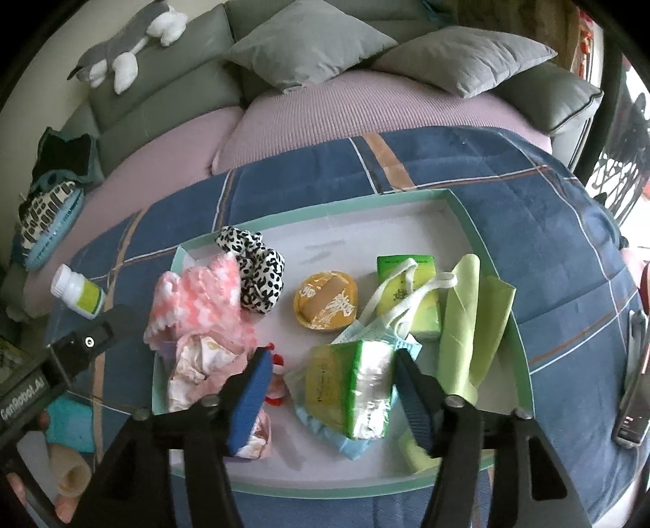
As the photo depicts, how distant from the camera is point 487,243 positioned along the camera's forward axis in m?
0.201

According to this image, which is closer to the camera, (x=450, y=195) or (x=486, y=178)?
(x=450, y=195)

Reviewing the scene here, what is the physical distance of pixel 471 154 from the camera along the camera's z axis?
0.266 m

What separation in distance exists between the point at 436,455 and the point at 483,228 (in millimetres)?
220

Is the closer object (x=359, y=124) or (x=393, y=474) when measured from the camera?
(x=393, y=474)

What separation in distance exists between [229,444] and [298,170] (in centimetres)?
32.3

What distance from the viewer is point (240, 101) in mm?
694

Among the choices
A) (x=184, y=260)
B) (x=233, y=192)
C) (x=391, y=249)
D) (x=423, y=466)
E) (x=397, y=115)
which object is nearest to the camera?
(x=423, y=466)

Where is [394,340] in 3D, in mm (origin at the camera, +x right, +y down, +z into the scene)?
(41, 34, 154)

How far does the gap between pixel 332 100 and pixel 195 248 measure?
0.427 meters

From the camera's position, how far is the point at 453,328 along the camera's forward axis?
0.498 ft

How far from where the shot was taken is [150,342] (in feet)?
0.567

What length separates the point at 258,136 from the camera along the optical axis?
1.365ft

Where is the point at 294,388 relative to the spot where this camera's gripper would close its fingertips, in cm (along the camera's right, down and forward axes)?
(-2.5, 3.4, 3.2)

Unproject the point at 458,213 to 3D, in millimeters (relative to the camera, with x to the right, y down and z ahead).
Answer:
(121, -69, 204)

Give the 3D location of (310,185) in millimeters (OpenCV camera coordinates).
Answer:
(-23, -125, 288)

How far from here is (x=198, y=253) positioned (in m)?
0.255

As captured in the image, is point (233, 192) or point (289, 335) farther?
point (233, 192)

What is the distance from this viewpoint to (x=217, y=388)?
0.132 meters

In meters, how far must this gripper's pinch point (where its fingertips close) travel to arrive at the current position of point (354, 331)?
0.043

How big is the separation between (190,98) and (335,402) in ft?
3.430

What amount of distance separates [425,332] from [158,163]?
2.406ft

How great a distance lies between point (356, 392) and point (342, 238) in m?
0.164

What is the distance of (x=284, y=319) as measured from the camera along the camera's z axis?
0.208m

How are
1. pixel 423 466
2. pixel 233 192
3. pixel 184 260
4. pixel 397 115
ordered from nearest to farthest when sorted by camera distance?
1. pixel 423 466
2. pixel 184 260
3. pixel 233 192
4. pixel 397 115

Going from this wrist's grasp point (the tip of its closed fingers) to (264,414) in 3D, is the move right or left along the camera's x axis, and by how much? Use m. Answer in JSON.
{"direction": "left", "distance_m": 0.047}

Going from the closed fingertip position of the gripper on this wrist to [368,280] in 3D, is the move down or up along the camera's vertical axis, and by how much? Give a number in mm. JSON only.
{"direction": "up", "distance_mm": 42}
